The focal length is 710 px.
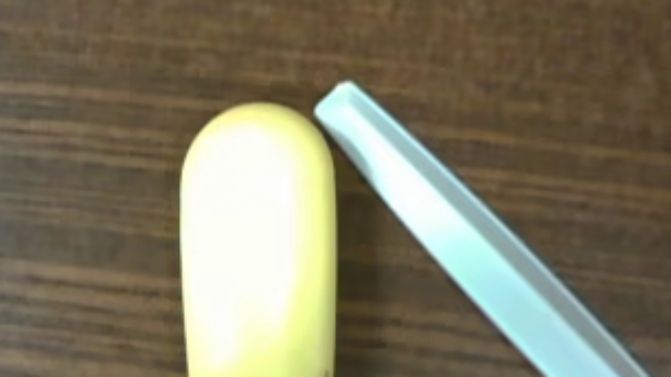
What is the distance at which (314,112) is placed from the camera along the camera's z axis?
4.24 inches

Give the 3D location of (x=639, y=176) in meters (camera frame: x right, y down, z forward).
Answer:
(0.046, -0.002, 0.114)

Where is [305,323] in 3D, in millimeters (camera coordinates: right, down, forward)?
(-4, 17, 90)

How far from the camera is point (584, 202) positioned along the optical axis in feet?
0.369

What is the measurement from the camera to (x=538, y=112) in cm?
11.4

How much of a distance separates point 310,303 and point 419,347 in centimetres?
2.3

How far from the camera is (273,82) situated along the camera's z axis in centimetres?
10.9

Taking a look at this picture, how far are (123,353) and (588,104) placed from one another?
8.0cm

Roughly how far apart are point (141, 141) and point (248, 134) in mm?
21

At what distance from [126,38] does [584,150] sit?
0.073m

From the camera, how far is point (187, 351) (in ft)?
0.304

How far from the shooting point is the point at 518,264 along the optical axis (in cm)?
10.9

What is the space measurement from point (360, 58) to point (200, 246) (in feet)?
0.133

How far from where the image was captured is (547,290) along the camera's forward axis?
10.9 cm

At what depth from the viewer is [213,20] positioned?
0.110 meters

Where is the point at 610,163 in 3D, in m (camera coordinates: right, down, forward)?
(0.042, -0.004, 0.114)

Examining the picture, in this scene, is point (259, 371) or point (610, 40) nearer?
point (259, 371)

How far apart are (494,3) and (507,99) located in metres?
0.016

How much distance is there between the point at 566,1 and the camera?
117mm
